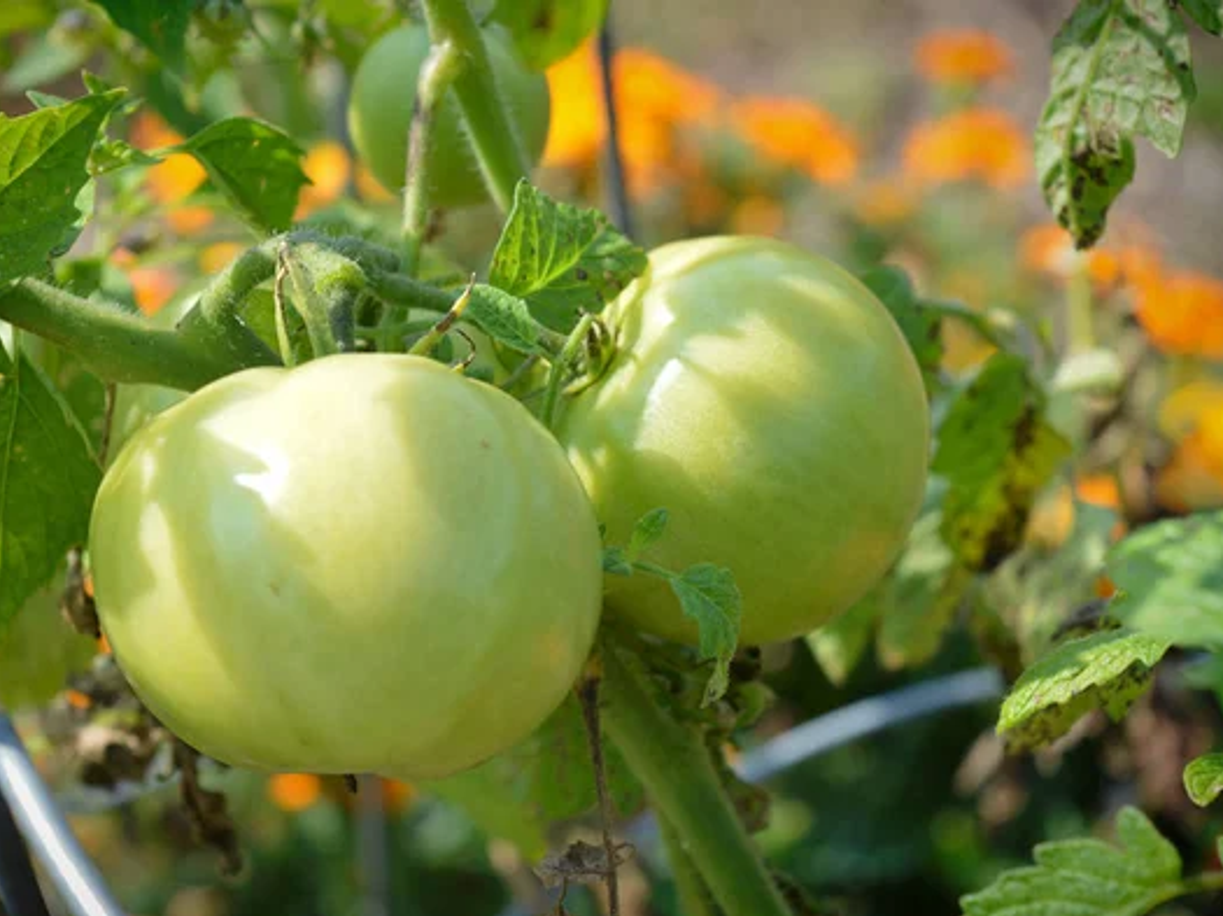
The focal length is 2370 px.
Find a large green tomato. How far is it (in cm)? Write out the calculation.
Location: (345, 569)
Endpoints: (89, 551), (602, 583)
Apparent size = sqrt((602 - 89)^2 + (583 - 551)^2) = 514 px
True size: about 8.1 cm
Distance from the camera = focal length * true size / apparent size = 2370 * 8.1 / 514 = 37.3 cm
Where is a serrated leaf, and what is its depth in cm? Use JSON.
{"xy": [15, 497], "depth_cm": 45.3}
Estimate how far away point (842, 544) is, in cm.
42.4
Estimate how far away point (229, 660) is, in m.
0.37
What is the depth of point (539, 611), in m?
0.38
